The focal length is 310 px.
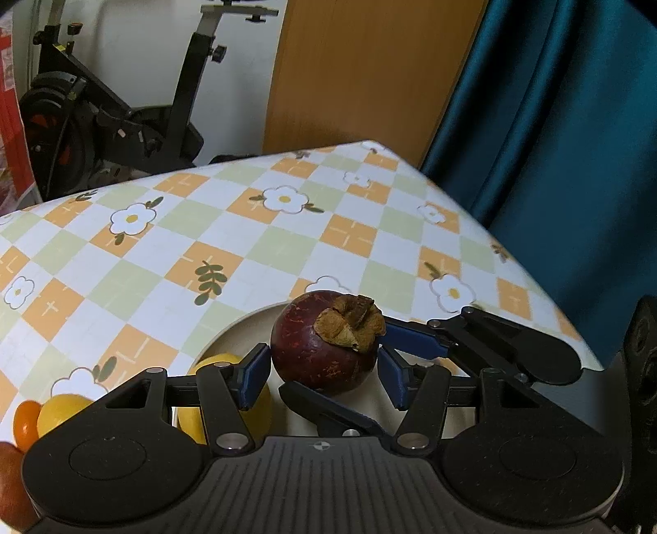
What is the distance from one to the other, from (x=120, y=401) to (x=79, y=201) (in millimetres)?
352

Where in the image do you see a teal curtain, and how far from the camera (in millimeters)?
[554,144], 313 millimeters

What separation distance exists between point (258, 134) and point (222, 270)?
100.1cm

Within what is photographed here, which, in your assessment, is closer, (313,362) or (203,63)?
(313,362)

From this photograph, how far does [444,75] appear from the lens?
0.421m

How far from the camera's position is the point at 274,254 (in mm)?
293

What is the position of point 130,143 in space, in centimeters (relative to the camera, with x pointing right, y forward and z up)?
(-60.5, 76.2, 42.0)

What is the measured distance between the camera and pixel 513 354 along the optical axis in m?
0.138

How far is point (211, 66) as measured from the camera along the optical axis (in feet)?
2.776

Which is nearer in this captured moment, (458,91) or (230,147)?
(458,91)

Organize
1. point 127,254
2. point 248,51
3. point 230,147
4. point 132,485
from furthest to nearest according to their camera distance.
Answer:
1. point 230,147
2. point 248,51
3. point 127,254
4. point 132,485

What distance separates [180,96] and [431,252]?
0.794m

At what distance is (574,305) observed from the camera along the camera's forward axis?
0.348 metres

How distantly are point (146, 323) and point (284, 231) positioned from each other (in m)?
0.167

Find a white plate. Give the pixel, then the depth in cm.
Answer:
(232, 331), 20.2 cm

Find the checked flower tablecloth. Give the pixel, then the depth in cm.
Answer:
(287, 247), 30.3 cm

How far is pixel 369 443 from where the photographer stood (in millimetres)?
61

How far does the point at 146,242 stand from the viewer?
0.269m

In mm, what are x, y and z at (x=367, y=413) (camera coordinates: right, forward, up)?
(32, 203, -97)

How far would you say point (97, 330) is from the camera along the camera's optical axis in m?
0.198

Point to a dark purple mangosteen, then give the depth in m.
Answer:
(320, 349), 0.129 m
